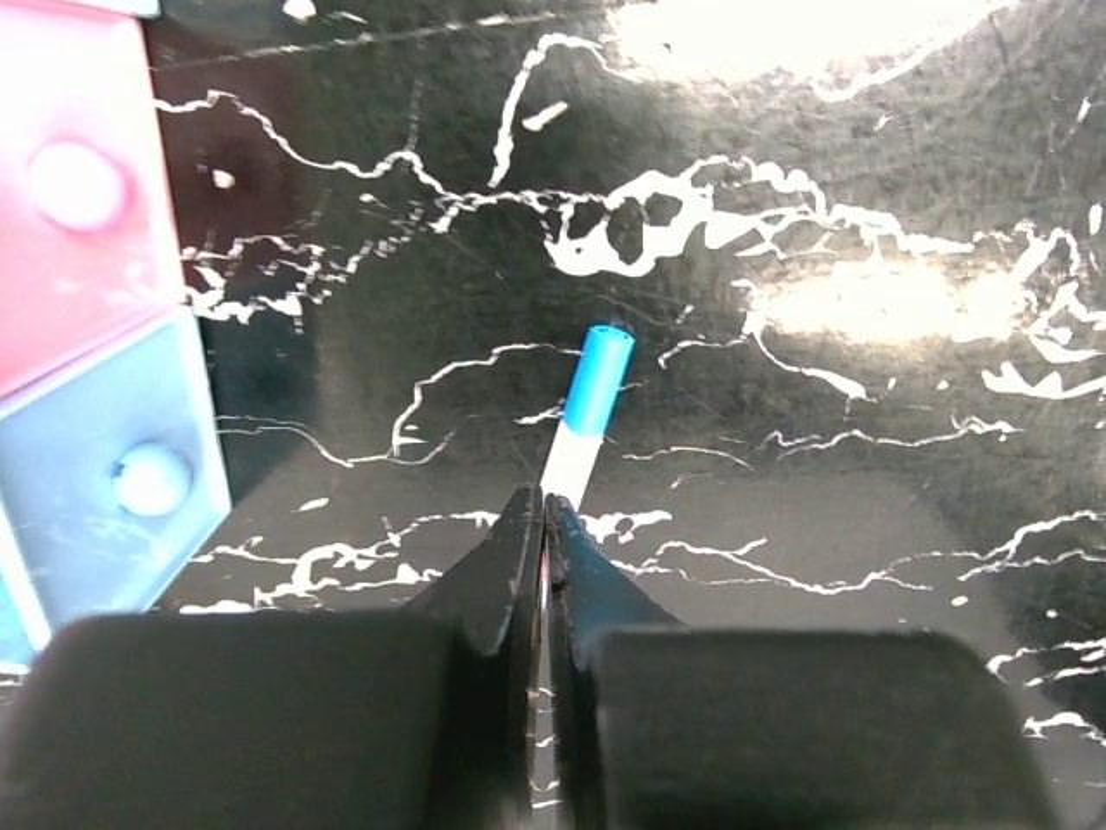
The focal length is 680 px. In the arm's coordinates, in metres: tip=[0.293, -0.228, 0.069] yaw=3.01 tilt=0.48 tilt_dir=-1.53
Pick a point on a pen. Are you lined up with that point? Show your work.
Pen: at (584, 415)
Going straight down, the gripper lands at: (565, 418)
Error right in the image: about 0.006 m
Error up in the image: about 0.002 m
Image right, in the arm's axes = (cos(yaw), sin(yaw)) = (cos(3.01), sin(3.01)) = (-0.991, 0.131)
Image up, in the arm's axes = (-sin(yaw), cos(yaw)) = (-0.131, -0.991)
Move = error right * image right + error up * image up = 0.006 * (-0.991, 0.131) + 0.002 * (-0.131, -0.991) = (-0.006, -0.001) m
Goal = tip + move = (0.293, -0.228) + (-0.006, -0.001) = (0.287, -0.229) m
Distance to move = sqrt((-0.006)^2 + (-0.001)^2) = 0.006 m
Lined up (within 0.02 m)? 0.006 < 0.02, so yes
